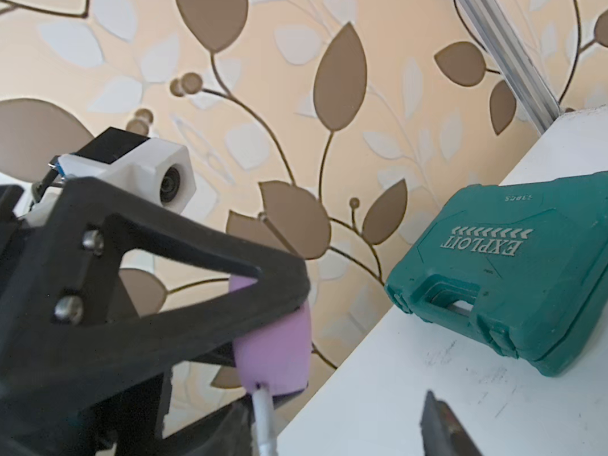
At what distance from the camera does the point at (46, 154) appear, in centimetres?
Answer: 48.9 cm
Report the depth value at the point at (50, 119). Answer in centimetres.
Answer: 48.5 cm
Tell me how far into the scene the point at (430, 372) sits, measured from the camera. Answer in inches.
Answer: 16.1 in
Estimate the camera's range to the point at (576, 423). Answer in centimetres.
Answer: 26.8 cm
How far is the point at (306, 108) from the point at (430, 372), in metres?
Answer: 0.369 m
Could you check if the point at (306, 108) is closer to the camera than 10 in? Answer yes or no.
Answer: no
